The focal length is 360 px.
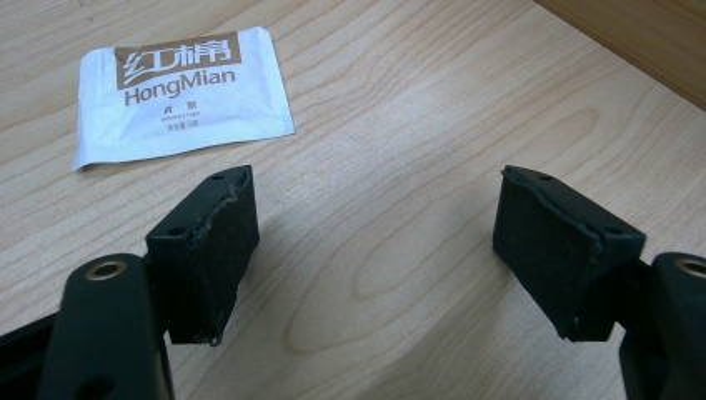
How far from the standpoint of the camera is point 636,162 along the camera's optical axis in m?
0.115

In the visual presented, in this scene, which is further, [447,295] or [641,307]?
[447,295]

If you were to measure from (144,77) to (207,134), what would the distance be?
0.106ft

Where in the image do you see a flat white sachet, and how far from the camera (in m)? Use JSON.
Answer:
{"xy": [178, 90], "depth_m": 0.119}

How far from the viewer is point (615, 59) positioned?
0.439 ft

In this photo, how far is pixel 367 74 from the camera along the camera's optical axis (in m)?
0.129

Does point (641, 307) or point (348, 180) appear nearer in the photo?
point (641, 307)

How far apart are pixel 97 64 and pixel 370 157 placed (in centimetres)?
10.2

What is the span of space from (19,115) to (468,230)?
0.490ft

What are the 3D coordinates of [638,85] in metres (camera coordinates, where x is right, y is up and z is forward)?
(0.102, 0.041, 0.128)

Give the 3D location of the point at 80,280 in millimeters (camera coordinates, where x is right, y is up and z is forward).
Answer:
(-44, -13, 58)

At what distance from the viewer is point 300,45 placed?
13.5 centimetres

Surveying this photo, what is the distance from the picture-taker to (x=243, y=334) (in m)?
0.091

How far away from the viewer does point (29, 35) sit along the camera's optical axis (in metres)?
0.135

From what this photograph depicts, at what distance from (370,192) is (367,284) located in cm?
2.8

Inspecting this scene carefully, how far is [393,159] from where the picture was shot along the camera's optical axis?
0.114 metres

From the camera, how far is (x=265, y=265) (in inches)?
3.89

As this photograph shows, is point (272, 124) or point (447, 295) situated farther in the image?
point (272, 124)
